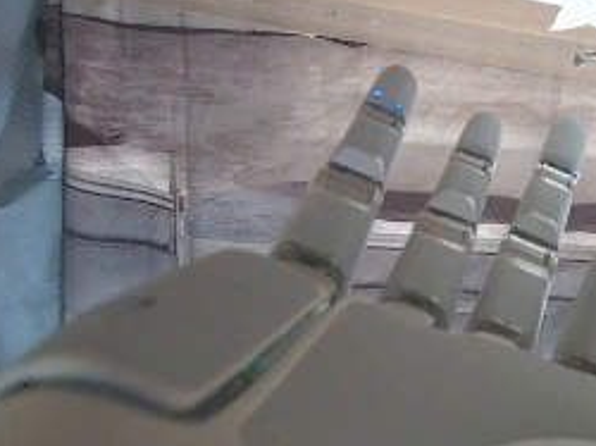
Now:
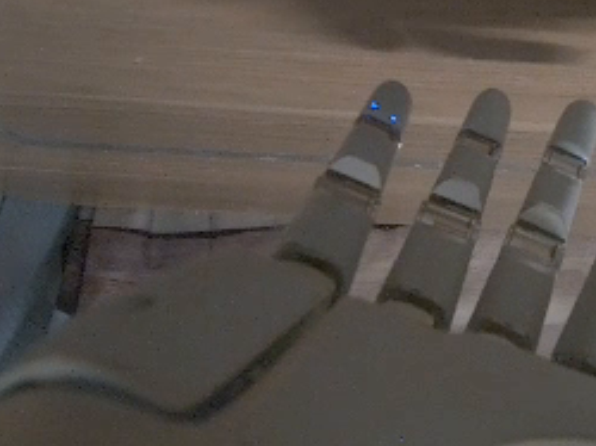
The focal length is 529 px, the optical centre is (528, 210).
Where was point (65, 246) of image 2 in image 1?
[38, 29]
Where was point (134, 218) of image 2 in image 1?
[104, 8]
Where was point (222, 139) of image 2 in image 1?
out of view
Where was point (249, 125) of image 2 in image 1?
out of view
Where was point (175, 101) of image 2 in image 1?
out of view
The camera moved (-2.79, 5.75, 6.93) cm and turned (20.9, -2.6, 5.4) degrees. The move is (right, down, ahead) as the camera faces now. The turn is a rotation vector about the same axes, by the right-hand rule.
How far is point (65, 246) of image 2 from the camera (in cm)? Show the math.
Match in image 1: (38, 29)
Lens distortion: small, but non-square pixels can throw off triangulation
Depth by eye ≈ 60.2 cm
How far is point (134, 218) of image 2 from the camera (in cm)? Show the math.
Match in image 1: (104, 8)
Lens distortion: small, but non-square pixels can throw off triangulation
Depth by eye ≈ 60.4 cm
